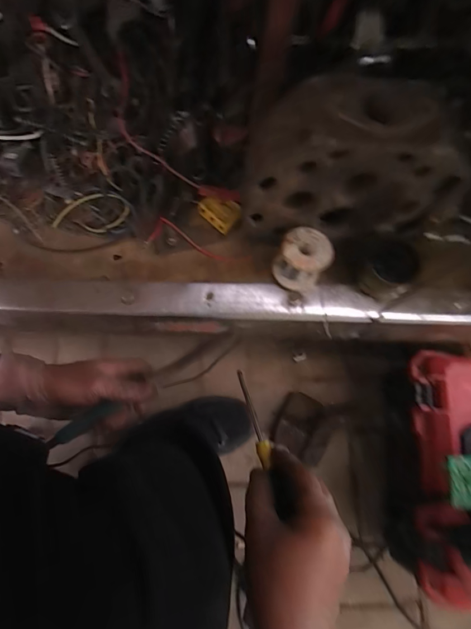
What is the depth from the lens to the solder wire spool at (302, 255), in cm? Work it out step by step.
Opposite edges: (317, 229), (289, 291)
Actual span parallel to the image plane ≈ 7.8 cm
Span in the image = √((317 - 289)² + (291 - 229)²) = 68 px
Focal length ≈ 340 px
Depth = focal length · actual span / span in the image = 340 · 7.8 / 68 = 39.0 cm
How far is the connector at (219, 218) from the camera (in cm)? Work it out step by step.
Opposite edges: (202, 198), (234, 226)
Actual span parallel to the image plane ≈ 5.4 cm
Span in the image = √((234 - 202)² + (226 - 198)²) = 43 px
Depth = focal length · actual span / span in the image = 340 · 5.4 / 43 = 42.7 cm
